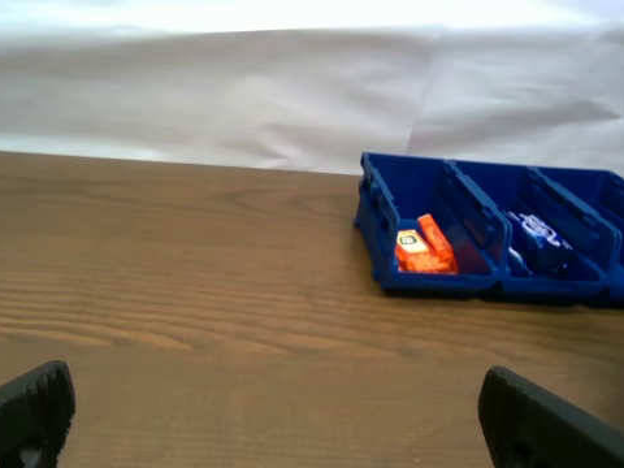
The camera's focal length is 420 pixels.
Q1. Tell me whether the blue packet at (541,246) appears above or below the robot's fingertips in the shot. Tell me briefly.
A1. The blue packet at (541,246) appears above the robot's fingertips in the shot.

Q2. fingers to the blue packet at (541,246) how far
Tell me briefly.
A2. My estimate: 40.1 cm.

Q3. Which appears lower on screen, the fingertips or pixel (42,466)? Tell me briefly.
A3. In the camera image, pixel (42,466) appears lower than the fingertips.

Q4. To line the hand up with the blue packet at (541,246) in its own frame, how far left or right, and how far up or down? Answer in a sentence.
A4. It's 24.3 cm right and 11.4 cm down.

